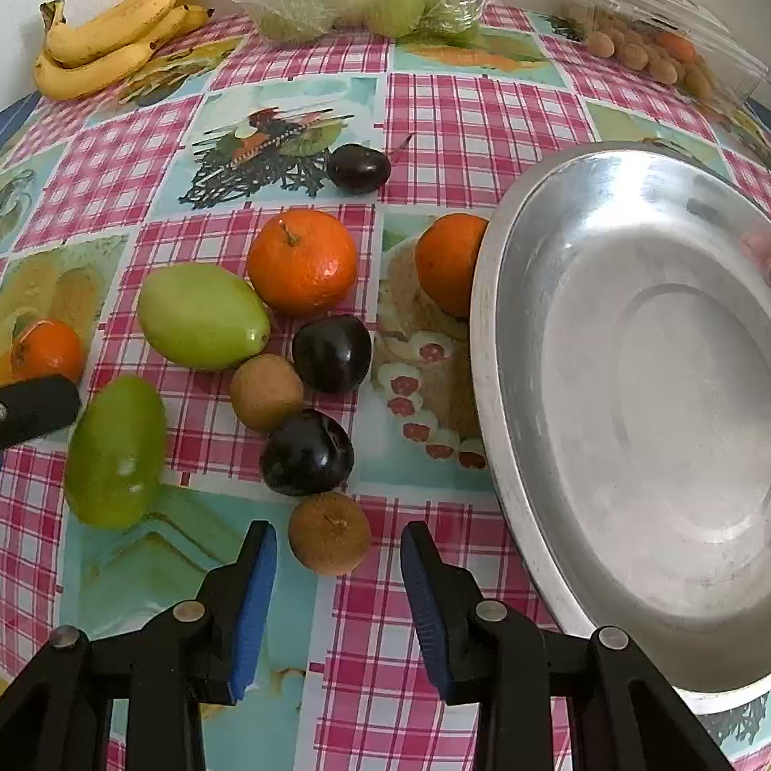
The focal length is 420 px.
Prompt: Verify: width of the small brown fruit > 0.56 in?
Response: Yes

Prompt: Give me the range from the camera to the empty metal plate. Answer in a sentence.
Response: Along the camera's viewing axis, the empty metal plate is 5.1 in out.

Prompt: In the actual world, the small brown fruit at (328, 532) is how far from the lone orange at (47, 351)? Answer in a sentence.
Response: The segment joining the small brown fruit and the lone orange has a length of 5.5 in.

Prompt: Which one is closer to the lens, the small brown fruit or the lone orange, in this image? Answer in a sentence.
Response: Of the small brown fruit and the lone orange, the shallower in depth is the small brown fruit.

